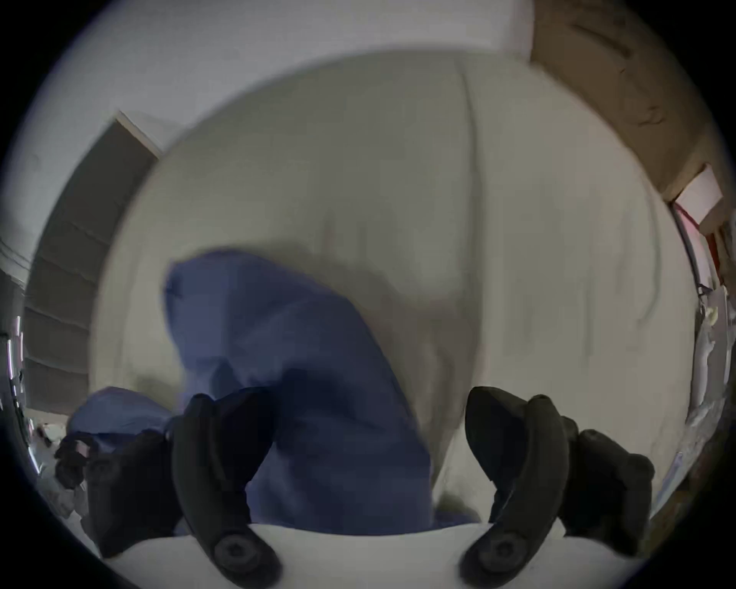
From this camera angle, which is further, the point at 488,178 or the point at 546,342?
the point at 488,178

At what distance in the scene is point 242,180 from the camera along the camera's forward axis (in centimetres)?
17.0

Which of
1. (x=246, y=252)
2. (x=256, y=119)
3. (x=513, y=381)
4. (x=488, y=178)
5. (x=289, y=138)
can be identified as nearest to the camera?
(x=513, y=381)

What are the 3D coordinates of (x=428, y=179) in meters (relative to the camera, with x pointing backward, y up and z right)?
(-0.129, 0.077, 0.041)

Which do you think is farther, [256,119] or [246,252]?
[256,119]

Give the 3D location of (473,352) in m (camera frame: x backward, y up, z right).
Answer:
(-0.098, -0.029, 0.053)

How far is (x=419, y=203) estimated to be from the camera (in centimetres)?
12.5

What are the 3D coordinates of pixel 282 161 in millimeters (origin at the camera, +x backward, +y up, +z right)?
(-165, 121, -78)

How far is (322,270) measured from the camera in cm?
12.5

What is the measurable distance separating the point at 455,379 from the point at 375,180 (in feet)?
0.43

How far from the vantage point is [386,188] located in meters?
0.13

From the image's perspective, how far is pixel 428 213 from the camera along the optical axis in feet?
0.40

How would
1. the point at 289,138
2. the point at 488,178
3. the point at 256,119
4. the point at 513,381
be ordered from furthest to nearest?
the point at 256,119 → the point at 289,138 → the point at 488,178 → the point at 513,381

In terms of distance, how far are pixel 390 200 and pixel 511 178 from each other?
9.2 cm

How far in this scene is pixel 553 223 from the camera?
10.5 centimetres

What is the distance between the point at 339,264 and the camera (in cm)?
12.4

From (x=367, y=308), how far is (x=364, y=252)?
0.107ft

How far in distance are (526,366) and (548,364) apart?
0.049 ft

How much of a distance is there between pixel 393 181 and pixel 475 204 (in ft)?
0.18

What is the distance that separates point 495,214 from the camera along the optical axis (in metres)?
0.11

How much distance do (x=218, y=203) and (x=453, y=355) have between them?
235 millimetres

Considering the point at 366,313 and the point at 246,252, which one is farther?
the point at 246,252

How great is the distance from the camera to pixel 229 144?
20.9 cm
